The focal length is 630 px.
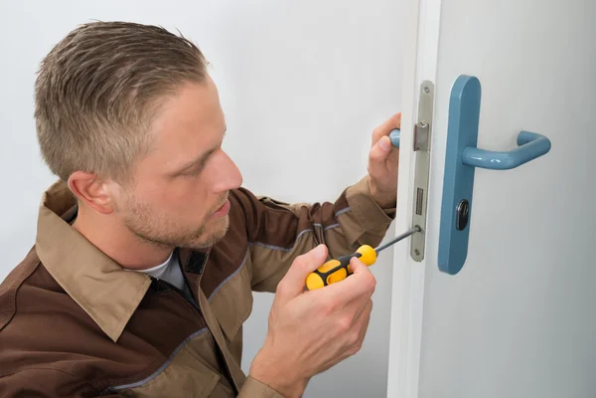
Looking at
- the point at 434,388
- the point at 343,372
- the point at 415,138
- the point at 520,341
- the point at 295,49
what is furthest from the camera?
the point at 343,372

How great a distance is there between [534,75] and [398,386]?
428 millimetres

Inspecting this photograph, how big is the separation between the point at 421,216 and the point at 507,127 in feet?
0.57

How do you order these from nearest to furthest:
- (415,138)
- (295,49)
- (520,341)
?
(415,138) → (520,341) → (295,49)

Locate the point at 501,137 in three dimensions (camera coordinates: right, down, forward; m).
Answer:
(0.25, -0.07, 0.77)

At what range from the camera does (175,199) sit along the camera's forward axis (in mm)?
906

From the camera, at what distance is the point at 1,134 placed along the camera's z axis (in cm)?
146

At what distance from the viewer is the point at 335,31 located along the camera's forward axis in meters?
1.17

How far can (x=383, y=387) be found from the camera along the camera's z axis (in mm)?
1445

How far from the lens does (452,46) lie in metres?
0.64

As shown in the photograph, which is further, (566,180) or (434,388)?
(566,180)

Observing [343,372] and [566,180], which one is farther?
[343,372]

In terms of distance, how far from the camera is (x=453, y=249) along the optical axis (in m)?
0.71

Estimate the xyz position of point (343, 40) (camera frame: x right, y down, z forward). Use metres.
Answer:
(0.08, -0.30, 1.17)

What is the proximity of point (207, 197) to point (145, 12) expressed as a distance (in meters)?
0.57

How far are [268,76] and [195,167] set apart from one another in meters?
0.44

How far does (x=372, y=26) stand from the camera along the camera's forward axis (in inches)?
44.6

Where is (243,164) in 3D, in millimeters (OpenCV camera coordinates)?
(-119, -76, 1381)

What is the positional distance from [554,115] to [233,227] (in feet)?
1.83

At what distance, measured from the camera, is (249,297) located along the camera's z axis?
1.14 metres

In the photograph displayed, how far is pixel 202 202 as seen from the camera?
92 cm

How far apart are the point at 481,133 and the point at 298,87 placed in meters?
0.59

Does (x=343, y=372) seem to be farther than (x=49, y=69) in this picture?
Yes
